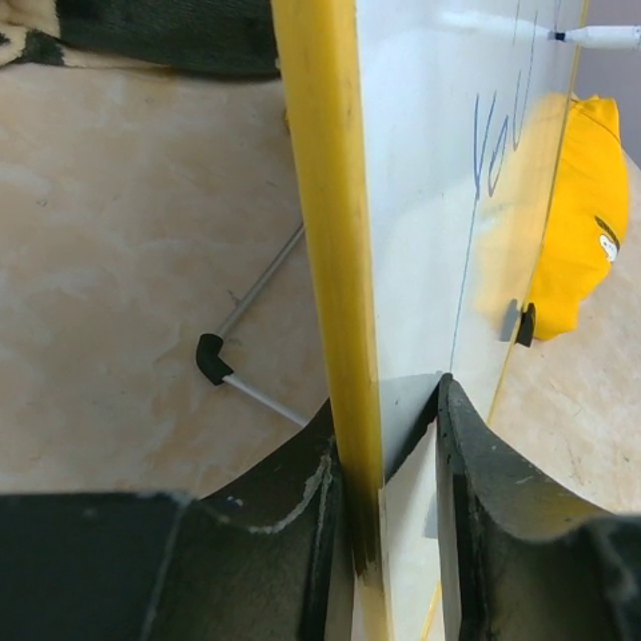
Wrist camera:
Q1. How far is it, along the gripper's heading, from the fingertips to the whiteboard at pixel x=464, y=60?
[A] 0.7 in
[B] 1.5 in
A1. A

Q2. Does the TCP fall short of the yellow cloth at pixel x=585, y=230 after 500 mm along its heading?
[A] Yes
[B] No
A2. B

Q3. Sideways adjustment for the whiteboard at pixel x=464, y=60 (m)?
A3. right 0.012 m

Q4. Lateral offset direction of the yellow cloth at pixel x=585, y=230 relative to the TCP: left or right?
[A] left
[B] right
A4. B

